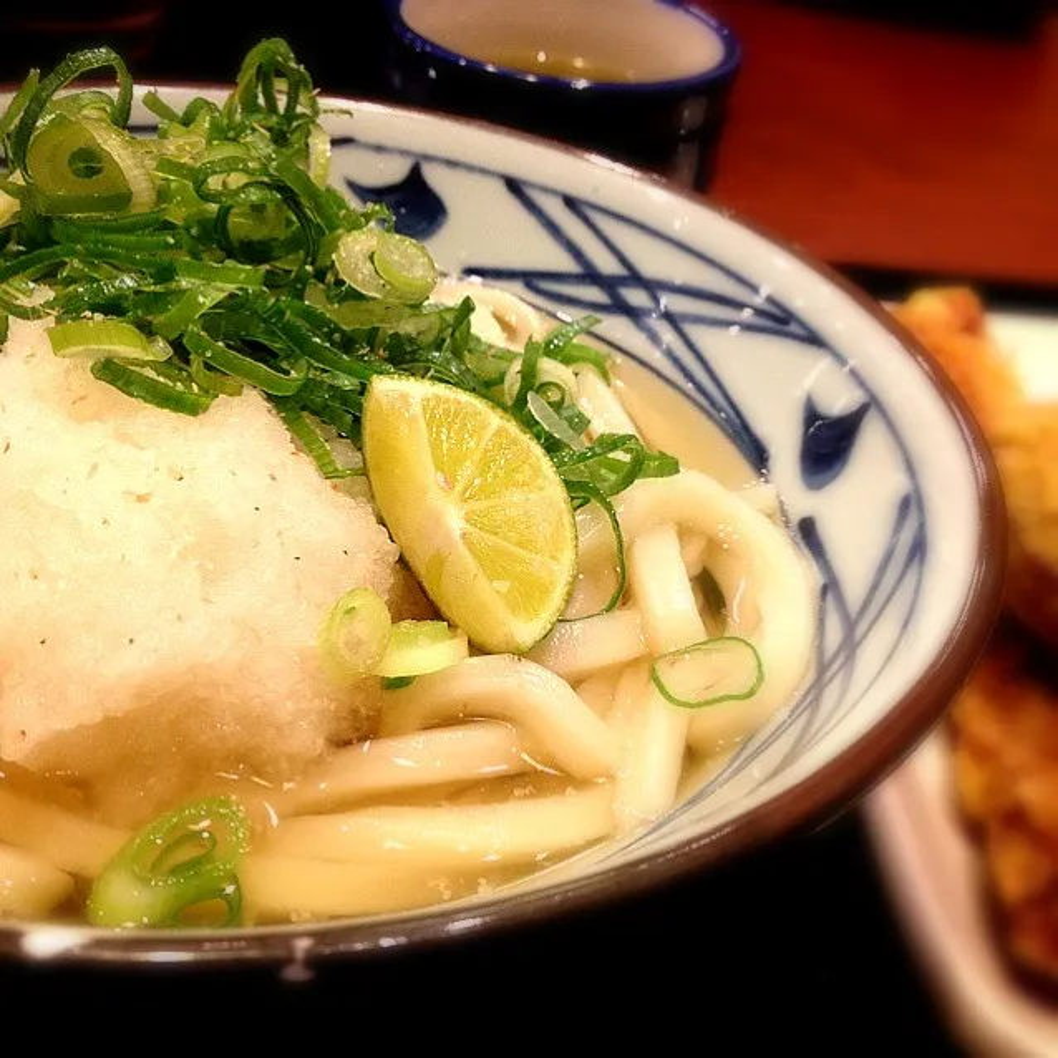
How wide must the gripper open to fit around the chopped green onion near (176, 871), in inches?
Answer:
0.6 inches.
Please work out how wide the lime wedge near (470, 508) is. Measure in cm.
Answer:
2.3 centimeters.
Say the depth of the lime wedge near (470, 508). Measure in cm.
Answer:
24.1 centimeters.
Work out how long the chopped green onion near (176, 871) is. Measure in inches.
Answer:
0.8 inches.
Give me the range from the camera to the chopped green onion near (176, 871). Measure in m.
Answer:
0.211 meters.
